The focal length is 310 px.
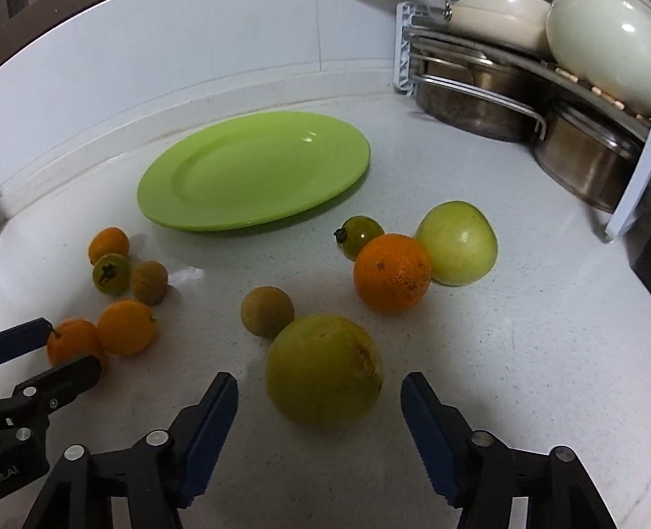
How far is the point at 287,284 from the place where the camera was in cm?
18.5

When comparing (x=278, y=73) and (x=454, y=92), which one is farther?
(x=278, y=73)

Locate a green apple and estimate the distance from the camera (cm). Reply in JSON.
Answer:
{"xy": [458, 243], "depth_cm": 15.2}

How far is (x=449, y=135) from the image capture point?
0.337 meters

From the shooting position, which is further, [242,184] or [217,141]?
[217,141]

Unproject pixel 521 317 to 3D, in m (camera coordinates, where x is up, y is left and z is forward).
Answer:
(-0.030, -0.122, 0.162)

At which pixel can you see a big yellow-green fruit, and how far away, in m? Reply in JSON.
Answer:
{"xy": [324, 370], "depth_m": 0.104}

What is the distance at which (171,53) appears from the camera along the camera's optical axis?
311 millimetres

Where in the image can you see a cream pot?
[608, 57]

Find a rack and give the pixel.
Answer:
(636, 184)

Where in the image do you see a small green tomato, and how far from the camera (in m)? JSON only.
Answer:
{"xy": [361, 233], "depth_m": 0.181}

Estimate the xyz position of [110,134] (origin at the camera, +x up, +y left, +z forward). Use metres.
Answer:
(0.196, 0.305, 0.336)

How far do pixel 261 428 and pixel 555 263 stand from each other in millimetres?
234

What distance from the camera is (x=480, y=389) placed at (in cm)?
13.4

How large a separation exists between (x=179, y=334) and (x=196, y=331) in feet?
0.035

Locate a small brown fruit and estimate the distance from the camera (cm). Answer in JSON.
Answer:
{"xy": [266, 311], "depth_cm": 14.9}

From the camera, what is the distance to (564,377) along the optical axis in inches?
5.17

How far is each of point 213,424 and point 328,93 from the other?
0.472 meters

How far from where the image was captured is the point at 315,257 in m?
0.199

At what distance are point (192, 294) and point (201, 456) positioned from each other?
0.131 meters

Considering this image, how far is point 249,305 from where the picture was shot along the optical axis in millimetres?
152

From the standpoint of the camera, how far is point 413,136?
32.9cm

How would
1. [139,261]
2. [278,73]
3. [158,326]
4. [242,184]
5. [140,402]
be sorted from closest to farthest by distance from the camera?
[140,402]
[158,326]
[139,261]
[242,184]
[278,73]
